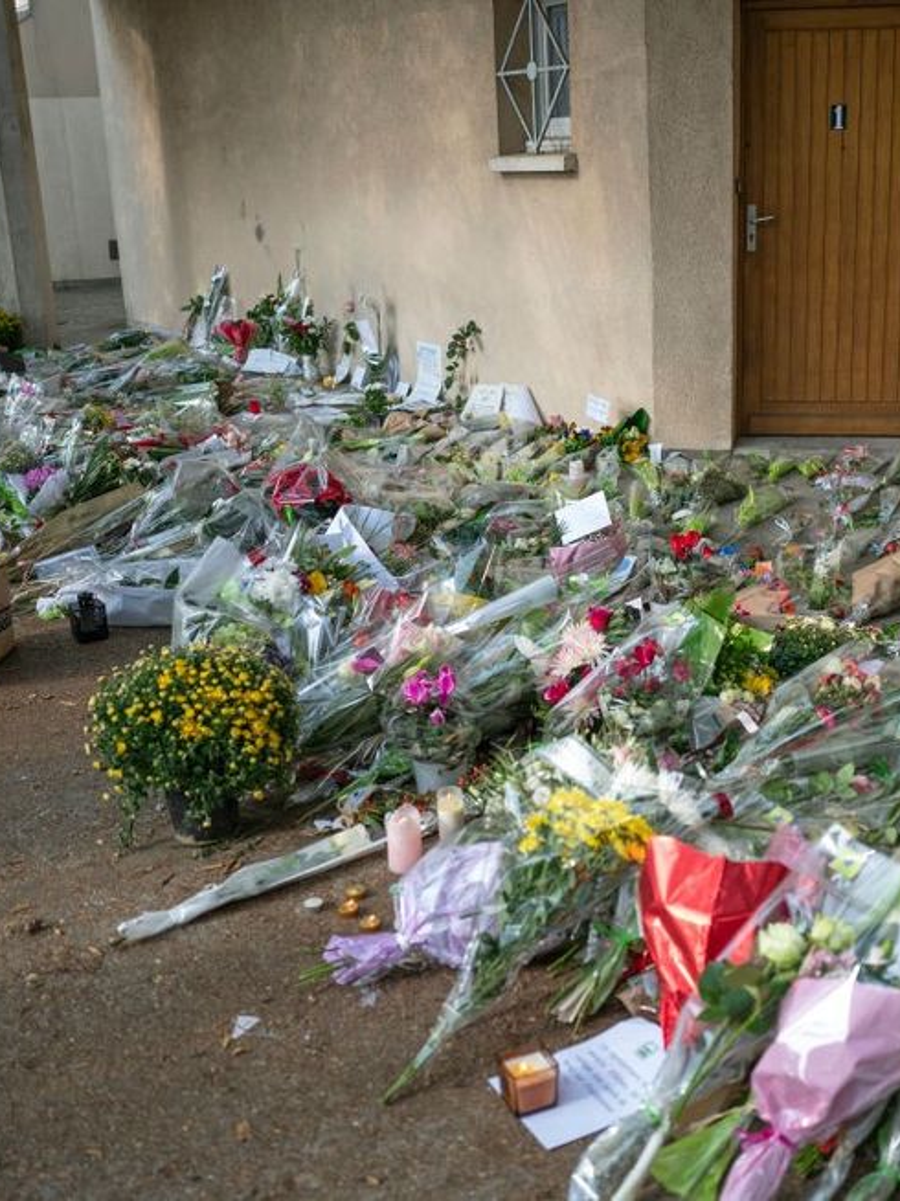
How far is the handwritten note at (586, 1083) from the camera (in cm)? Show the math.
Endpoints: (519, 1120), (665, 1052)
Physical size ≈ 35.2 cm
Apparent size = √((665 − 519)² + (1120 − 1052)²) = 161 px
Focal length ≈ 1440 px
Distance from the camera = focal length × physical size ÷ apparent size = 1440 × 35.2 ÷ 161 = 314.8 cm
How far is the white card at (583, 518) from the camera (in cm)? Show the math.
Endpoints: (557, 527), (610, 509)
Physical size ≈ 22.8 cm
Apparent size = √((610 − 557)² + (527 − 509)²) = 56 px
Distance from the camera = focal length × physical size ÷ apparent size = 1440 × 22.8 ÷ 56 = 586.3 cm
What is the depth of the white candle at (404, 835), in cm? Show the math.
Endpoints: (401, 804), (406, 873)
Physical size ≈ 19.6 cm
Apparent size = √((406 − 401)² + (873 − 804)²) = 69 px
Distance from the camera = focal length × physical size ÷ apparent size = 1440 × 19.6 ÷ 69 = 409.0 cm
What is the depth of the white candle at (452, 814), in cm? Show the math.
Endpoints: (446, 785), (452, 841)
Physical size ≈ 15.3 cm
Apparent size = √((452 − 446)² + (841 − 785)²) = 56 px
Distance from the camera = focal length × physical size ÷ apparent size = 1440 × 15.3 ÷ 56 = 393.4 cm
